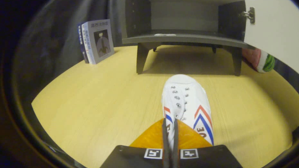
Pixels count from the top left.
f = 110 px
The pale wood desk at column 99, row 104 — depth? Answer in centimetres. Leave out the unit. 24.5
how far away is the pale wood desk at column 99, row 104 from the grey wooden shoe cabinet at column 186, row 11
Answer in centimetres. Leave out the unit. 53.6
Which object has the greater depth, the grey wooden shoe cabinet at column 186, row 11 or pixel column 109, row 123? grey wooden shoe cabinet at column 186, row 11
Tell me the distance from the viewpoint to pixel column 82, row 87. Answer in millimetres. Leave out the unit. 324
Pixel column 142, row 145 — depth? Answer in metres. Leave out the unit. 0.087
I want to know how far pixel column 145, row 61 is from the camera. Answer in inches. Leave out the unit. 12.9
